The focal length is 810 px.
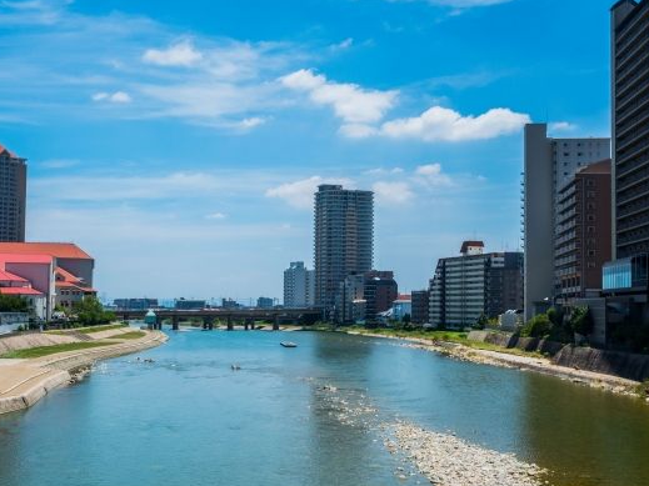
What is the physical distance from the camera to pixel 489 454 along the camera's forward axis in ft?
129

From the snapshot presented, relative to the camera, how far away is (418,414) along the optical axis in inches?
2126

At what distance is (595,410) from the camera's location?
55127 mm

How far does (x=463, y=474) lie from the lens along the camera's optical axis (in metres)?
34.4

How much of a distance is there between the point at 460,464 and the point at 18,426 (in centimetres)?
2491

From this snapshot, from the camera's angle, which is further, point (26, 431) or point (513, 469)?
point (26, 431)

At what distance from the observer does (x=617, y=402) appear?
59.0m

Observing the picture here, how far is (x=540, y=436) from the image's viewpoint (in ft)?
149

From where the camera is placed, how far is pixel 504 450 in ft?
134

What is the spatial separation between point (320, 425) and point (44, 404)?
19.8m

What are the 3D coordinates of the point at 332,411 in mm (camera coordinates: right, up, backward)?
(511, -11492, -55156)

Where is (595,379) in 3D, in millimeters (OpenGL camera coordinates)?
(24152, -12129, -72223)

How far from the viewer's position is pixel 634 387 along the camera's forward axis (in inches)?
2505

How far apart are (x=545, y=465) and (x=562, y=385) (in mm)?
35787

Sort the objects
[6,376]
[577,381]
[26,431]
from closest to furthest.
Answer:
[26,431] < [6,376] < [577,381]

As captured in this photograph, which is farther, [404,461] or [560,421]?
[560,421]

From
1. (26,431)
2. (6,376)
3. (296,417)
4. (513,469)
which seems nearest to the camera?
(513,469)

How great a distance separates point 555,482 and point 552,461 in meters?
4.82

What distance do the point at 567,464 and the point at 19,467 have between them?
975 inches

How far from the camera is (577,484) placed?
3364cm

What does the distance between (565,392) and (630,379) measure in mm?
7114

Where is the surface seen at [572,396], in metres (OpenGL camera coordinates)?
(19.27, -11.97, -63.13)
